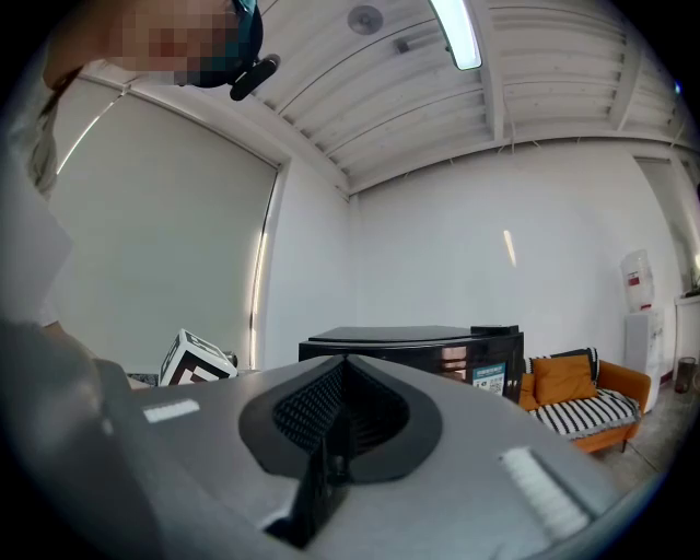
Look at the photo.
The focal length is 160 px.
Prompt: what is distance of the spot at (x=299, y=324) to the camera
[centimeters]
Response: 130

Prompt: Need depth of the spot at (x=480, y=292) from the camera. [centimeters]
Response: 120

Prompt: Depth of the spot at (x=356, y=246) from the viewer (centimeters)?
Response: 204

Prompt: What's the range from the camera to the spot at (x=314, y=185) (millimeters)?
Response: 1678

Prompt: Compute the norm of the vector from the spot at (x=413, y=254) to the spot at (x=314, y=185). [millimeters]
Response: 1301

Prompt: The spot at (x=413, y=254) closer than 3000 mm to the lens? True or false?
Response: True.

